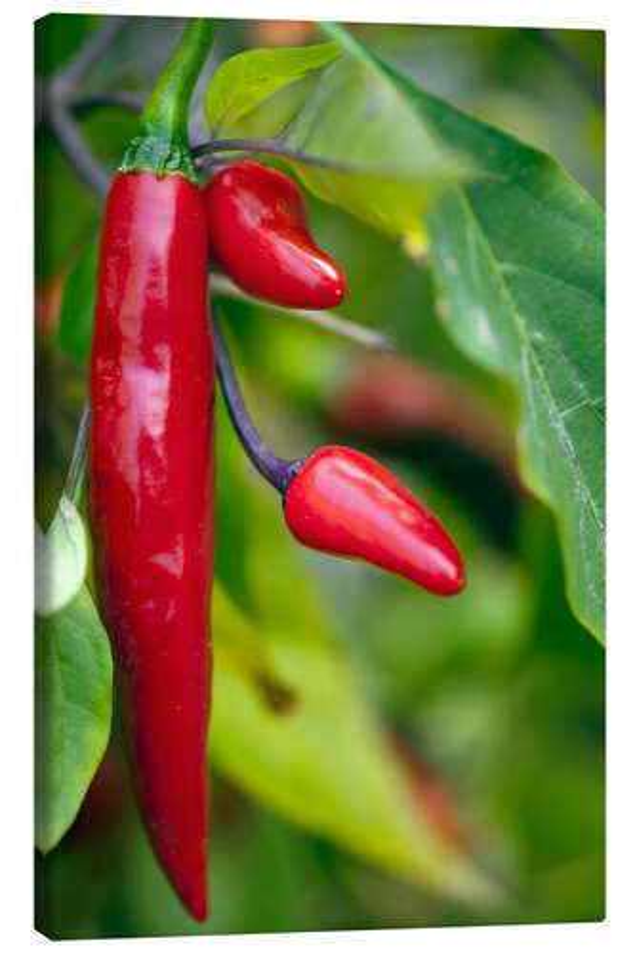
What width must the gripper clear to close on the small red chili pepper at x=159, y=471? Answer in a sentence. That'd be about 1.3 cm.
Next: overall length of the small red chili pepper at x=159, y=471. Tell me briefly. Looks like 9.7 cm.
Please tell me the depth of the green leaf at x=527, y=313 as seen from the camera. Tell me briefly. Maybe 27.3 cm.
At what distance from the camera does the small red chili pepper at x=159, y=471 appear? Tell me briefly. Looks like 26.0 cm.
